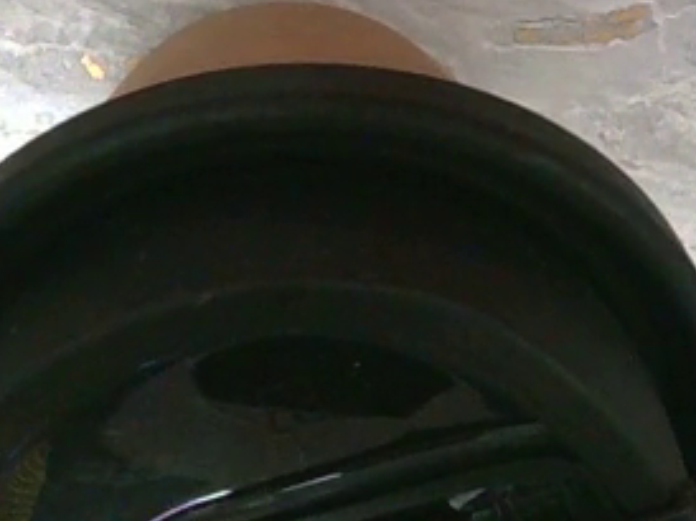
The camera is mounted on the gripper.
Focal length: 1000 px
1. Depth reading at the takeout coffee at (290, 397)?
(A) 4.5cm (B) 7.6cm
B
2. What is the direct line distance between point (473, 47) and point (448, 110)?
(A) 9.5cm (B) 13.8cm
A
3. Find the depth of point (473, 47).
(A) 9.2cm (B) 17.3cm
B
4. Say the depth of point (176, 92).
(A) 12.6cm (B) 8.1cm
B
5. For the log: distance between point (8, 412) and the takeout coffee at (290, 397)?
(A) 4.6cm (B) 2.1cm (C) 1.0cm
B
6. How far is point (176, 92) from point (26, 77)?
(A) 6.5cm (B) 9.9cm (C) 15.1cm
B
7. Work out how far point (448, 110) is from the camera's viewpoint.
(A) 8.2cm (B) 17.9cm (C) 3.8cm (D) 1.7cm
A
